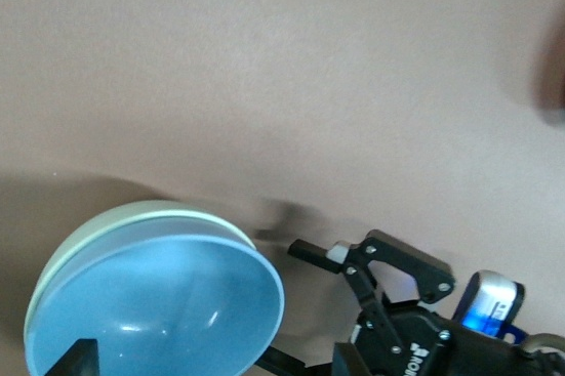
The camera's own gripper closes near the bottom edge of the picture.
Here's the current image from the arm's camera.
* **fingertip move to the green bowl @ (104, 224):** 6cm left, 5cm up, 4cm forward.
